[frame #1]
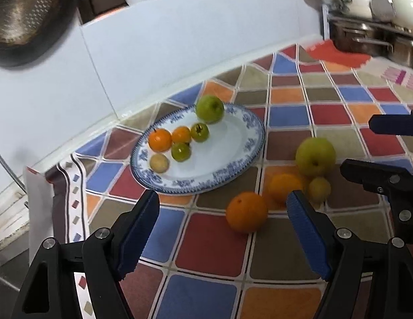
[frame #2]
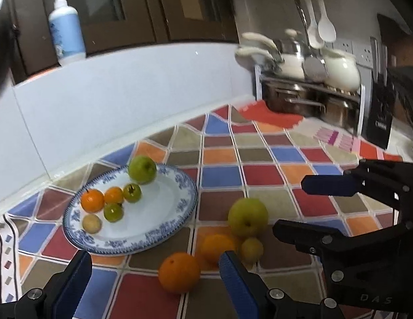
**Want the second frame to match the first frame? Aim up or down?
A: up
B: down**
B

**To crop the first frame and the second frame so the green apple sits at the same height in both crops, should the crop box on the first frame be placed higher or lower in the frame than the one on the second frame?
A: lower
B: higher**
B

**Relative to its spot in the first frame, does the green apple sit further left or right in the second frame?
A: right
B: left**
B

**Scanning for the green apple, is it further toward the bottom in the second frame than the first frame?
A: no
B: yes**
B

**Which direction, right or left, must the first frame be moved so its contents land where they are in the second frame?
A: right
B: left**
B

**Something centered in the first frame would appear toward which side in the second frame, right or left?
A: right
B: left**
B

